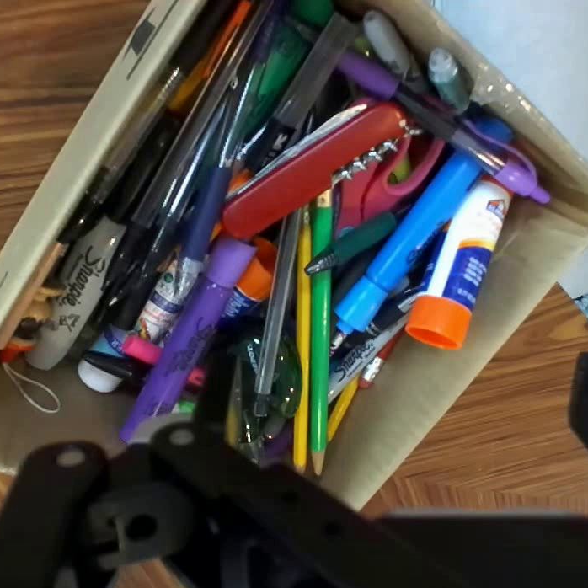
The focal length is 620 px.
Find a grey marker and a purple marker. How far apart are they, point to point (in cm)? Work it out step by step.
Grey marker: pixel (74, 294), depth ≈ 26.8 cm
Purple marker: pixel (188, 341), depth ≈ 27.8 cm
Difference across the image ≈ 5.2 cm
Depth difference = 27.8 − 26.8 = 1.0 cm
Straight-line distance = √(difference across the image² + depth difference²) = √(5.2² + 1.0²) = 5.3 cm
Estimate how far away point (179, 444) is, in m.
0.113
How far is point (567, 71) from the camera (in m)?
0.739
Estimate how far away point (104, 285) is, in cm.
26.2
